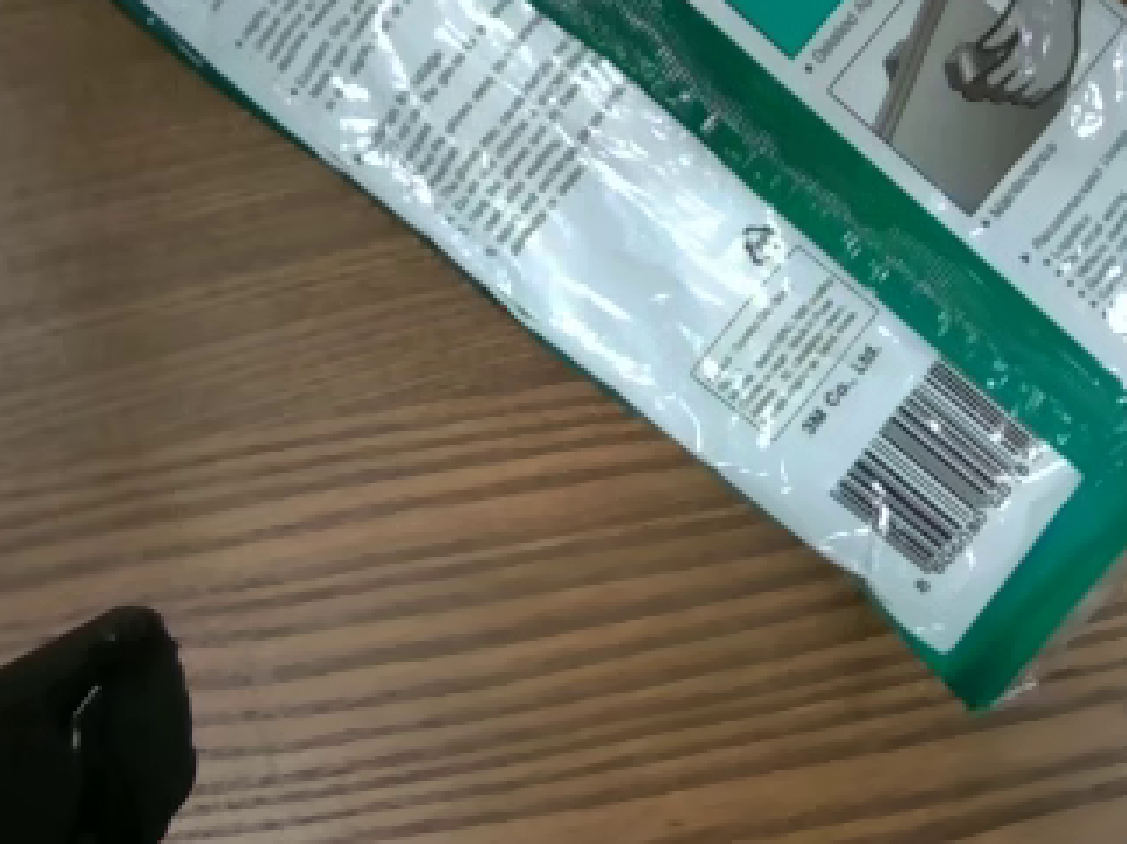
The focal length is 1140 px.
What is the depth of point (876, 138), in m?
0.222
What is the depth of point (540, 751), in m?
0.250
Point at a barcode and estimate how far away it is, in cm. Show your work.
Position in the image: (946, 460)
Opposite edges: (885, 537), (992, 403)
Size in the image = sqrt((992 - 885)^2 + (537 - 403)^2) = 171 px
Real size ≈ 3.5 cm
Depth = focal length * real size / size in the image = 1140 * 3.5 / 171 = 23.3 cm
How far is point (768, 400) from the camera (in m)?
0.228
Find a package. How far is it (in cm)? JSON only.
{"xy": [908, 222], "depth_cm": 22.5}
